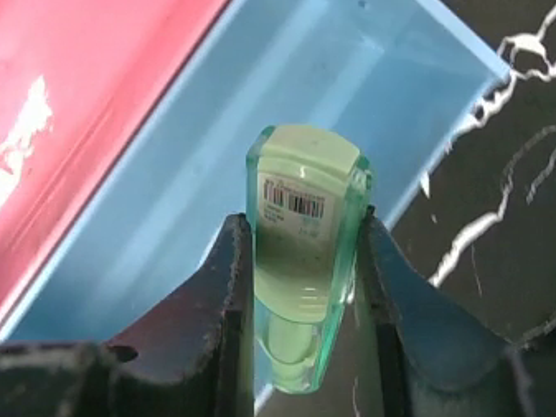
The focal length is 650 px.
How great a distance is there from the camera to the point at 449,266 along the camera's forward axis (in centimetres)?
27.9

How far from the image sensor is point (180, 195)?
0.238 m

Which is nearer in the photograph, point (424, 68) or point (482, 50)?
point (482, 50)

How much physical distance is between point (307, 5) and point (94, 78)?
0.078m

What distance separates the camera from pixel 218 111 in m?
0.231

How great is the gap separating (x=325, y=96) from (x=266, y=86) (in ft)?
0.075

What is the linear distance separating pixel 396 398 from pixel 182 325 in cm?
2.9

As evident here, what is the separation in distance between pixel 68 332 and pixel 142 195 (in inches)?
2.25

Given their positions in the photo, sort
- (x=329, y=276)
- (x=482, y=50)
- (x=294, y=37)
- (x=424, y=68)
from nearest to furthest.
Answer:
(x=329, y=276) → (x=482, y=50) → (x=424, y=68) → (x=294, y=37)

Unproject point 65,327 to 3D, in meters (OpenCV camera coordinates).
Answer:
(-0.077, 0.042, 0.243)

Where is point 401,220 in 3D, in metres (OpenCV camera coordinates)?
(0.051, 0.005, 0.267)

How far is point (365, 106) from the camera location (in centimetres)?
22.9

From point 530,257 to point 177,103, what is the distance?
172 mm

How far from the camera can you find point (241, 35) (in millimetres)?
225

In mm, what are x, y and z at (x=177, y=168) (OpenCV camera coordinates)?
(-36, -15, 235)

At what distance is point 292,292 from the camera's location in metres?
0.146

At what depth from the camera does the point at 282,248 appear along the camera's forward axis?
140mm

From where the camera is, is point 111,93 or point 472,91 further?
point 111,93

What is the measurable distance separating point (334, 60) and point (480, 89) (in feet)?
0.233

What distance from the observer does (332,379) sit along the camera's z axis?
282 mm

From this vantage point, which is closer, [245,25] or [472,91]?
[472,91]

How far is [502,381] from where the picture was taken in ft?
0.135

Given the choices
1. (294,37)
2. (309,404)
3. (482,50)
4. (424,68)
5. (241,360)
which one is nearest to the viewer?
(241,360)
